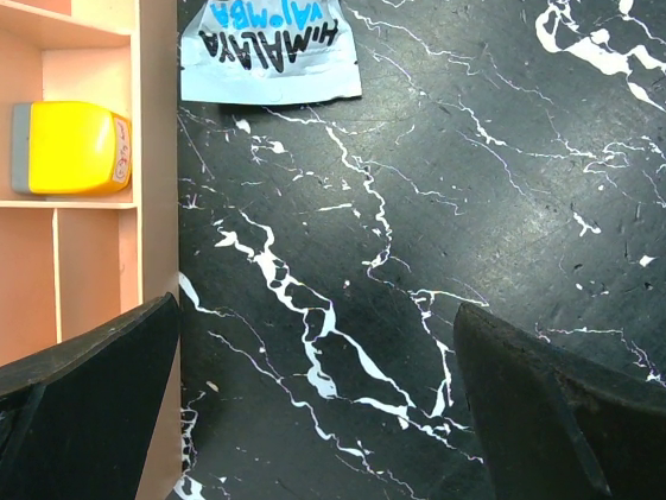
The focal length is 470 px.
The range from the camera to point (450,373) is 9.9 in.
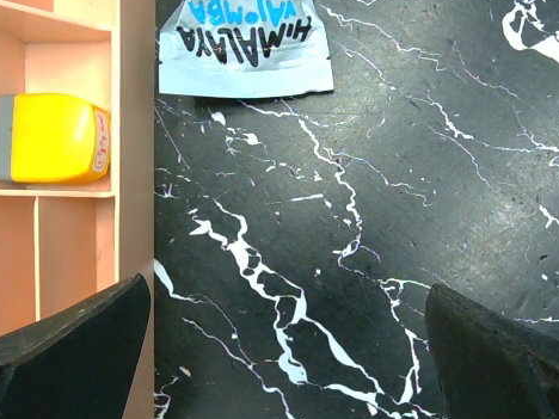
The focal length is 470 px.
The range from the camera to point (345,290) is 10.1 in.
